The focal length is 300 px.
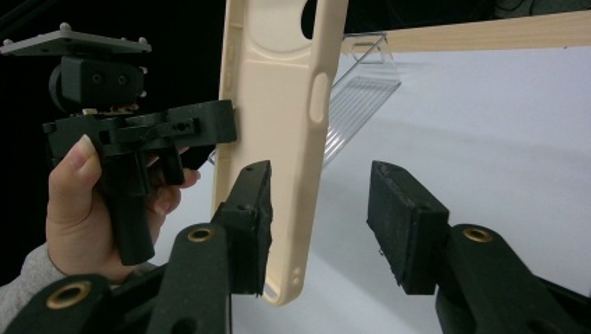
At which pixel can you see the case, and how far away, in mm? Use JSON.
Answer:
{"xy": [279, 105], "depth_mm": 138}

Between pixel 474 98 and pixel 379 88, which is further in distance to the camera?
pixel 379 88

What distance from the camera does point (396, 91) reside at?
1.312 ft

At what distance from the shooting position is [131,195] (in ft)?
0.643

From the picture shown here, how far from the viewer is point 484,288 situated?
0.172 feet

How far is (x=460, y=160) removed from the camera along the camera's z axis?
0.279m

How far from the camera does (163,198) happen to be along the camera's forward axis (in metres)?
0.223

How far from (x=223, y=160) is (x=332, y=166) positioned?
0.670 feet

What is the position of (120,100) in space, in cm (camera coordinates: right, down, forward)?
(-12.7, -4.8, 21.9)

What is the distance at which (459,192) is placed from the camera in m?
0.258

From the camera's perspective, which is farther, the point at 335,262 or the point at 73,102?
the point at 335,262

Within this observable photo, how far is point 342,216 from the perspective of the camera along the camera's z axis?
1.004 ft

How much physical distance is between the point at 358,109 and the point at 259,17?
27.8 centimetres

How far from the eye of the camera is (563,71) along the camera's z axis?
0.938 ft

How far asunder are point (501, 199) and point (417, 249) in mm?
212

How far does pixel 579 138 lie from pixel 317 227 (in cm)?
23.1

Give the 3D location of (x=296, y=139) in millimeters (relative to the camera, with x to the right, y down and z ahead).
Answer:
(1, -11, 128)

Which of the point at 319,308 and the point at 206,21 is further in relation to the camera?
the point at 206,21
